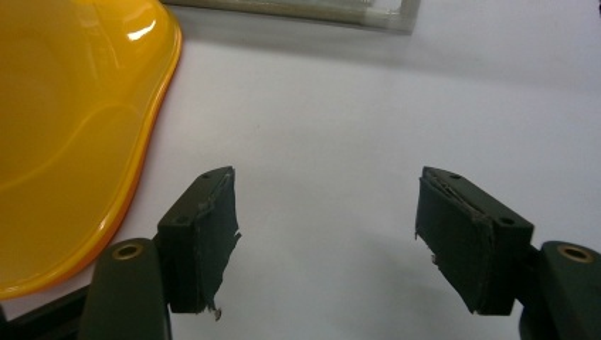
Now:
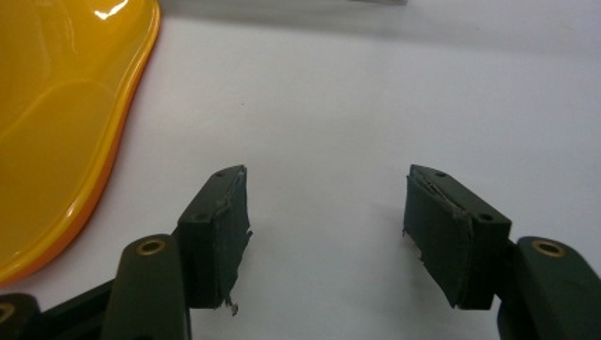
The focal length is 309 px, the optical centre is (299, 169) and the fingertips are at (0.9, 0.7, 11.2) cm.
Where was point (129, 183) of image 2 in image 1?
[154, 198]
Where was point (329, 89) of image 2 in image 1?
[340, 113]
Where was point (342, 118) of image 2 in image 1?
[351, 139]
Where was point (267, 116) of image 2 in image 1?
[281, 137]
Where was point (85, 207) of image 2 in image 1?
[115, 220]
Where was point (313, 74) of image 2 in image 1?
[325, 98]
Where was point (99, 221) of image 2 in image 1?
[127, 233]
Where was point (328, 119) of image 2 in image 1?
[338, 140]
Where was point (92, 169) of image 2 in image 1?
[122, 185]
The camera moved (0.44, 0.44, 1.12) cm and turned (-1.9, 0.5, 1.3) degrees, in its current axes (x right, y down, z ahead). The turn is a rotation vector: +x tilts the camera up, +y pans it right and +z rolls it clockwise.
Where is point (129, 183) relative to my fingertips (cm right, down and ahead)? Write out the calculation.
Match in image 1: (154, 198)
Lens distortion: small
Corrected for the turn = (154, 198) rotated by (1.9, -0.5, -1.3) degrees = (152, 191)
Shift in x = 152 - 129 = 23 px
Pixels from centre = 152 - 299 = -147 px
Depth = (focal length × move right - pixels from centre × move ahead) / shift = (309 × 0.44 - (-147) × 1.12) / 23 = (135.96 - (-164.64)) / 23 = 300.6 / 23 = 13.1 cm
Right of the camera = (x - centre x) × depth / focal length = (129 - 299) × 13.1 / 309 = -7.2 cm
Down from the camera = (y - centre y) × depth / focal length = (183 - 169) × 13.1 / 309 = 0.6 cm
Offset = (right, down, depth) - fingertips = (-7.2, 0.6, 13.1) - (0.9, 0.7, 11.2) = (-8.1, -0.1, 1.9) cm
Between the fingers? no
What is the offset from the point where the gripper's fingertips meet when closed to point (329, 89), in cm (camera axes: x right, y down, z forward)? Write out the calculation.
Match in image 1: (340, 113)
Lens distortion: small
Corrected for the turn = (340, 113) rotated by (1.9, -0.5, -1.3) degrees = (336, 102)
Shift in y = 102 - 89 = 13 px
Pixels from centre = 102 - 169 = -67 px
Depth = (focal length × move down - pixels from centre × move ahead) / shift = (309 × 0.44 - (-67) × 1.12) / 13 = (135.96 - (-75.04)) / 13 = 211 / 13 = 16.2 cm
Right of the camera = (x - centre x) × depth / focal length = (329 - 299) × 16.2 / 309 = 1.6 cm
Down from the camera = (y - centre y) × depth / focal length = (89 - 169) × 16.2 / 309 = -4.2 cm
Offset = (right, down, depth) - fingertips = (1.6, -4.2, 16.2) - (0.9, 0.7, 11.2) = (0.7, -4.9, 5.0) cm
Between the fingers? no
